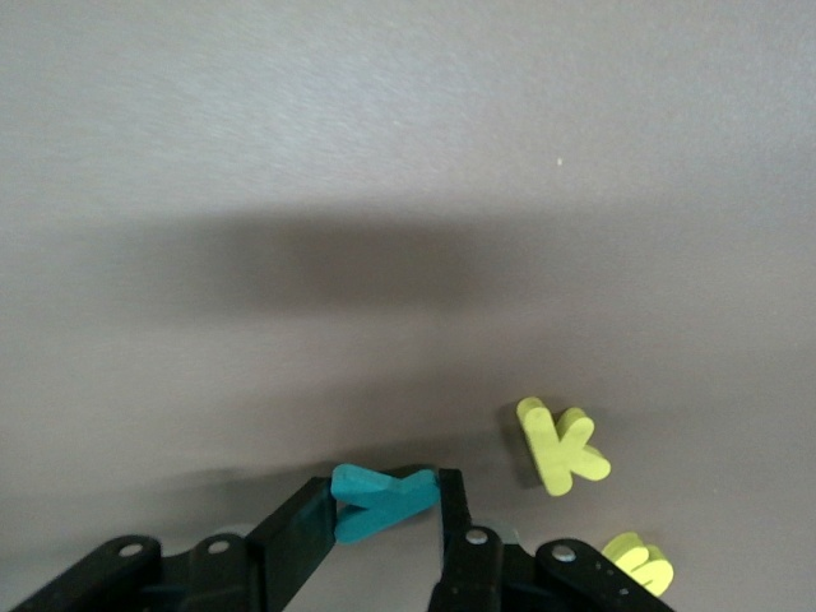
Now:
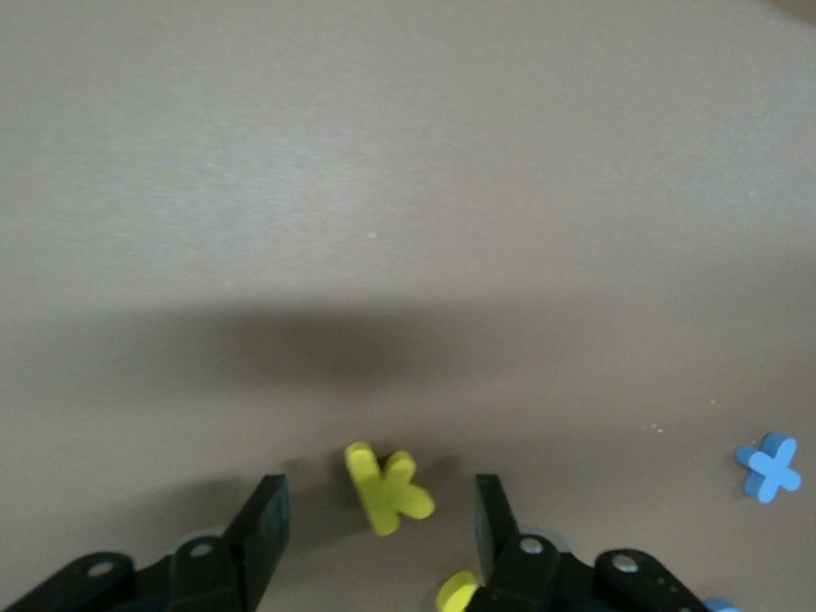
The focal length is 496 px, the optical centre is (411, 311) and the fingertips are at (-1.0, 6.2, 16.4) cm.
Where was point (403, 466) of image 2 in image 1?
[581, 426]
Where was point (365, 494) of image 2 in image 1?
[538, 453]
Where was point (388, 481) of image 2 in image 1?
[564, 441]
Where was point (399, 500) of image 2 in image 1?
[574, 461]
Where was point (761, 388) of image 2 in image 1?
out of view
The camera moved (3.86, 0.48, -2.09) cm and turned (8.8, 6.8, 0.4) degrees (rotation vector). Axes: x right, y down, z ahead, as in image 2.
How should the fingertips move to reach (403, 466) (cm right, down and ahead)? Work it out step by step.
Match in image 1: (581, 426)
Lens distortion: small
Corrected for the turn = (581, 426) rotated by (-8.8, -6.8, -0.4) degrees = (525, 504)
Parallax in x = 525 - 403 = 122 px
Pixels from centre = 525 - 411 = 114 px
Depth = (focal length × move right - pixels from centre × move ahead) / parallax = (496 × 3.86 - 114 × (-2.09)) / 122 = (1914.56 - (-238.26)) / 122 = 2152.82 / 122 = 17.6 cm
Right of the camera = (x - centre x) × depth / focal length = (403 - 411) × 17.6 / 496 = -0.3 cm
Down from the camera = (y - centre y) × depth / focal length = (466 - 311) × 17.6 / 496 = 5.5 cm
Offset = (right, down, depth) - fingertips = (-0.3, 5.5, 17.6) - (-1.0, 6.2, 16.4) = (0.7, -0.7, 1.2) cm
Between the fingers? maybe
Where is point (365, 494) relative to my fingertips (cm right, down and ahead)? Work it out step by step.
Match in image 1: (538, 453)
Lens distortion: small
Corrected for the turn = (538, 453) rotated by (-8.8, -6.8, -0.4) degrees = (483, 535)
Parallax in x = 483 - 365 = 118 px
Pixels from centre = 483 - 411 = 72 px
Depth = (focal length × move right - pixels from centre × move ahead) / parallax = (496 × 3.86 - 72 × (-2.09)) / 118 = (1914.56 - (-150.48)) / 118 = 2065.04 / 118 = 17.5 cm
Right of the camera = (x - centre x) × depth / focal length = (365 - 411) × 17.5 / 496 = -1.6 cm
Down from the camera = (y - centre y) × depth / focal length = (494 - 311) × 17.5 / 496 = 6.5 cm
Offset = (right, down, depth) - fingertips = (-1.6, 6.5, 17.5) - (-1.0, 6.2, 16.4) = (-0.6, 0.3, 1.1) cm
Between the fingers? maybe
